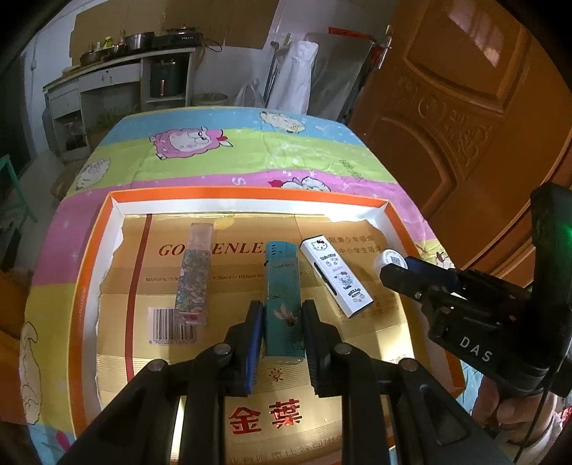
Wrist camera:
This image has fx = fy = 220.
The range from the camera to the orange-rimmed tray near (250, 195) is 196 millimeters.
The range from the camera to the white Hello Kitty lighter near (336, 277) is 173 millimeters.
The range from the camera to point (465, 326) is 74 millimeters.
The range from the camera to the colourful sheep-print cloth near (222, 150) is 277 millimeters.
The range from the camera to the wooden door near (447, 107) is 403 millimeters.
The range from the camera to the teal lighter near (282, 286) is 129 millimeters.
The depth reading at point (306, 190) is 206 millimeters.
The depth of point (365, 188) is 305 millimeters.
